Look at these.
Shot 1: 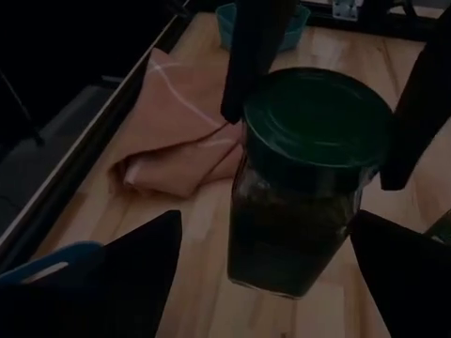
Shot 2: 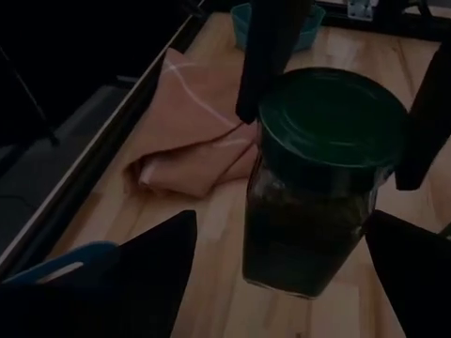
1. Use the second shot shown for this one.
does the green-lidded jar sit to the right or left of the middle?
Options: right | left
right
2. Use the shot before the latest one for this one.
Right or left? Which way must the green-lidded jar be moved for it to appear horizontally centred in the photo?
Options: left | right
left
